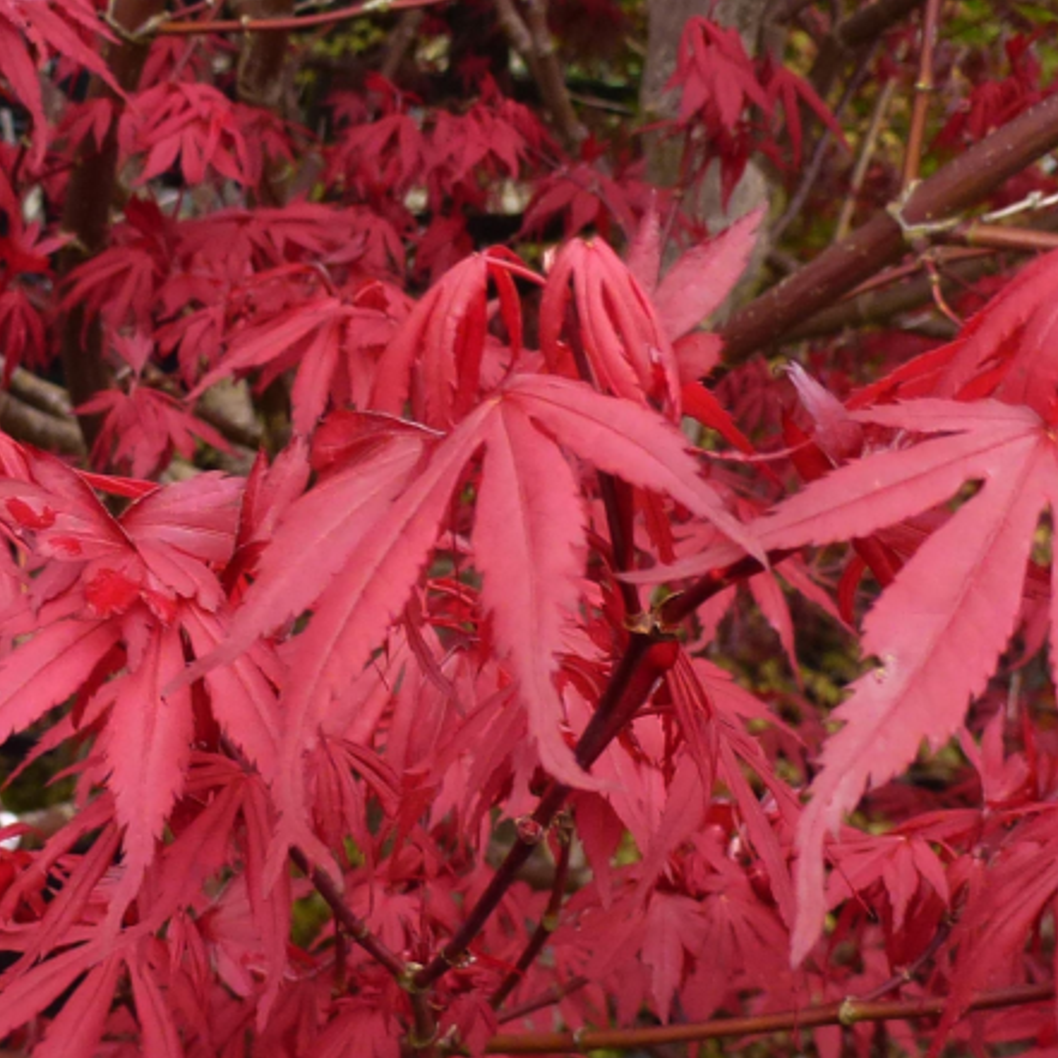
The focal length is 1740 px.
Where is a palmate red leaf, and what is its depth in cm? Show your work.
Location: (509, 548)
Endpoints: (197, 668), (653, 413)
Span in pixels = sqrt((653 - 197)^2 + (668 - 413)^2) = 522 px
Actual span ≈ 7.3 cm
Depth = focal length * actual span / span in pixels = 1740 * 7.3 / 522 = 24.3 cm
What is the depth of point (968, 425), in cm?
25.4
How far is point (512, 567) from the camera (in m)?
0.24
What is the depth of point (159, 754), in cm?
27.5
